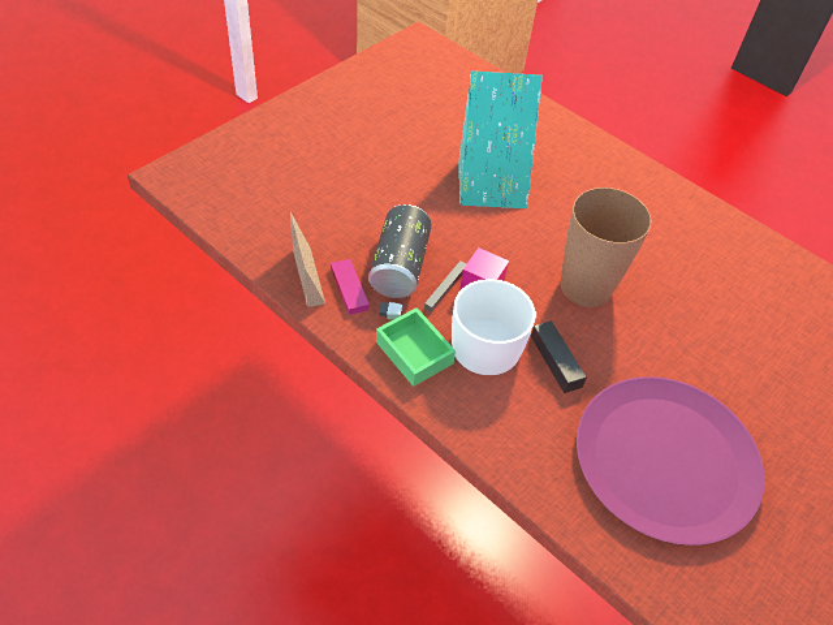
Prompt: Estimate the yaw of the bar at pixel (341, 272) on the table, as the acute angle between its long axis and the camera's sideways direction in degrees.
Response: 70°.

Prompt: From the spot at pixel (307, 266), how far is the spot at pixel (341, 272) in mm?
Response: 67 mm.

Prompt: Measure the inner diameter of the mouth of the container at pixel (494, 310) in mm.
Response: 95 mm.

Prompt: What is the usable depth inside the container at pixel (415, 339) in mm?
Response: 23 mm.

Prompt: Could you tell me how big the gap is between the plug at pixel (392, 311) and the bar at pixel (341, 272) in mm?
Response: 15 mm.

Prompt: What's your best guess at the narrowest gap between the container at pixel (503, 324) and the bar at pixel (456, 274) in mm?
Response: 42 mm.

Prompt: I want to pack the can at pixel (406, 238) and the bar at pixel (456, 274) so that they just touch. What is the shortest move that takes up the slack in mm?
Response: 20 mm.

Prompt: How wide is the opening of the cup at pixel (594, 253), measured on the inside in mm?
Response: 97 mm.

